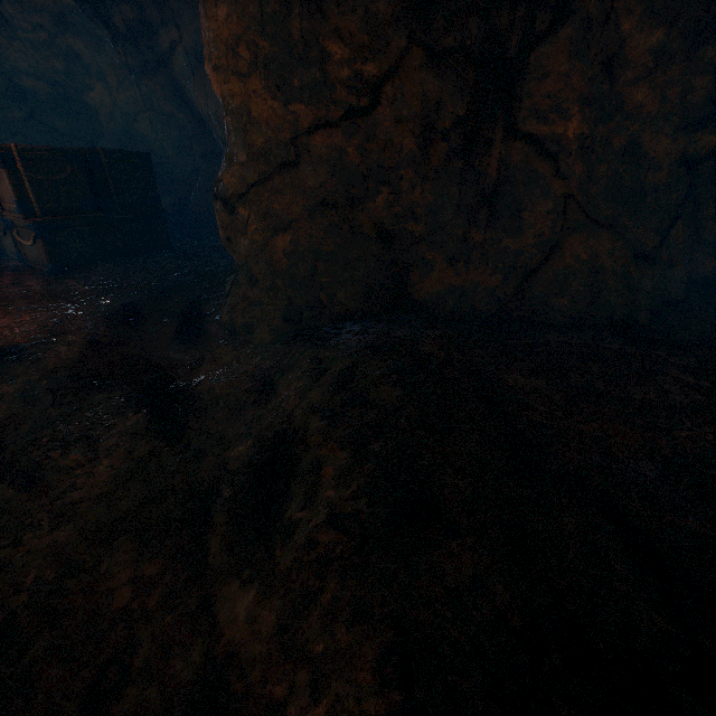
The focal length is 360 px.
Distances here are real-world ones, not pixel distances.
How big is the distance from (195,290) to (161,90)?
6.30 metres

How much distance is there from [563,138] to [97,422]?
4931 mm

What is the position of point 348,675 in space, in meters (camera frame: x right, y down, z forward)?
(-0.03, 1.01, 1.14)

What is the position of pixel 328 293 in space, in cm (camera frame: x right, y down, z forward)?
(-28, -60, 336)

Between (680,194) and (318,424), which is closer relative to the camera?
(318,424)

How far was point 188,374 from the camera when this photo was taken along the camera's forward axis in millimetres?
2982

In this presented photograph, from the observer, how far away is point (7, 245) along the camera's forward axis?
6.31 meters

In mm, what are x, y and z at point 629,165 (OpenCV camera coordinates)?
(3339, -2375, 4406)

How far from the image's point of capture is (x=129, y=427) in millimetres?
2432

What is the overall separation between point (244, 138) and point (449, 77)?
1992 millimetres

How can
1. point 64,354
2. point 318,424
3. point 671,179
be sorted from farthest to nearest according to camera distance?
1. point 671,179
2. point 64,354
3. point 318,424

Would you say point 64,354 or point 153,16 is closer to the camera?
point 64,354

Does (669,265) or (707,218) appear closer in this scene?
(669,265)

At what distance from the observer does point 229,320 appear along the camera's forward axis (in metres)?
3.68

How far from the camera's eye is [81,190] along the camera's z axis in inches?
220

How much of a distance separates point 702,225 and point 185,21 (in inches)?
383

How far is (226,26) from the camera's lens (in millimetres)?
2994

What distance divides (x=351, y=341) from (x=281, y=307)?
0.83 m

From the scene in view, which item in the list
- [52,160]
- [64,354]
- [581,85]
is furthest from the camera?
[52,160]

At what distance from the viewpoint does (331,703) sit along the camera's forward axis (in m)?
1.10

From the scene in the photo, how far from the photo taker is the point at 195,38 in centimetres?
709

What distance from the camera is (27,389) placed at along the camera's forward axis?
271cm

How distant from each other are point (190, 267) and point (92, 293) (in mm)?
1570
